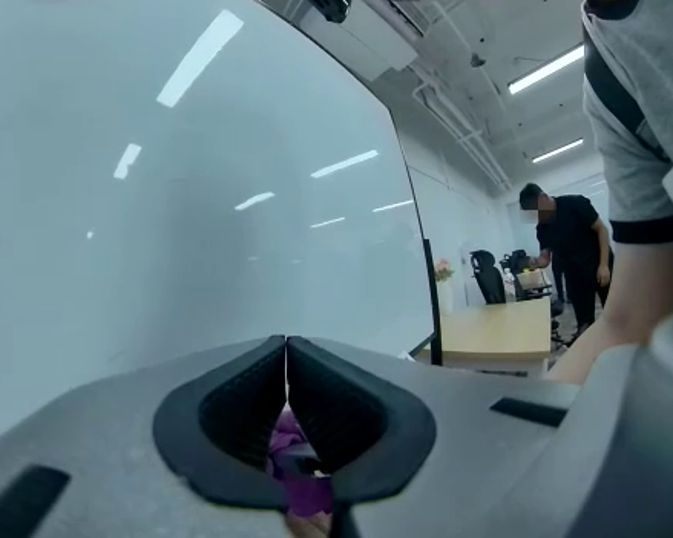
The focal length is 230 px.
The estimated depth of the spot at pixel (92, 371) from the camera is 5.1 inches.
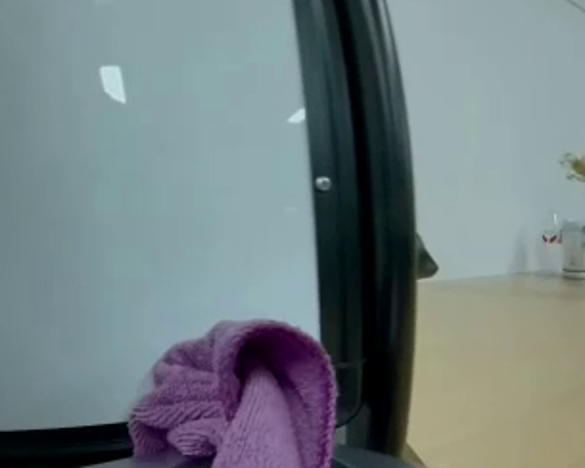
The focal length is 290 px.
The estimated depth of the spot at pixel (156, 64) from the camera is 3.8 inches.
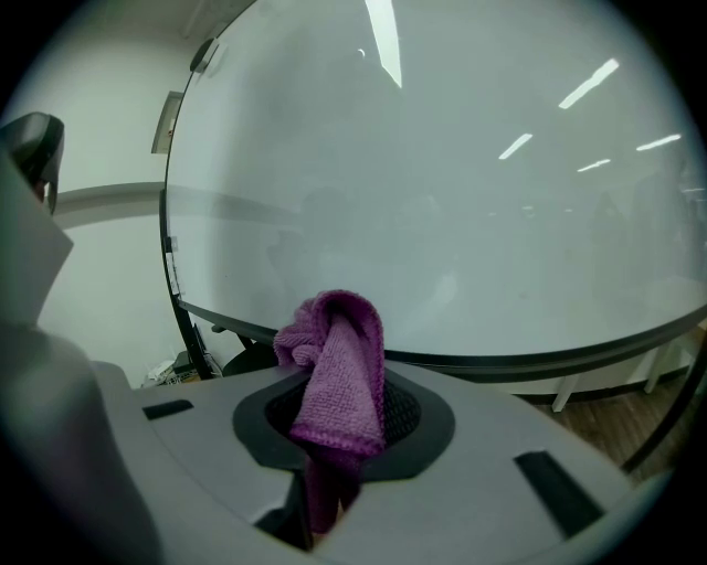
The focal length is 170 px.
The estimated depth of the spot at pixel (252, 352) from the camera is 27.5 inches.
